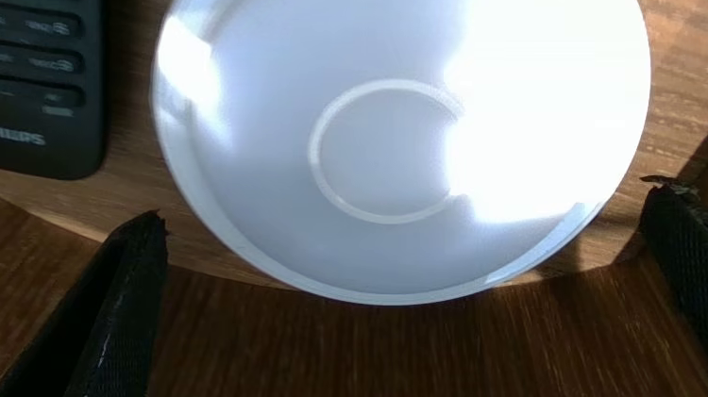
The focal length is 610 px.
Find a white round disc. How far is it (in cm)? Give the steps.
Position in the image: (397, 72)
Opposite edges: (151, 81), (649, 81)
Size in the image = 649 − 151 = 498 px
True size ≈ 7.9 cm
Depth = focal length × true size ÷ size in the image = 610 × 7.9 ÷ 498 = 9.7 cm
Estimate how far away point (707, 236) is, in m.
0.084
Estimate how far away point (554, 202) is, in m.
0.103
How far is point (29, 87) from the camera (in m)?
0.144
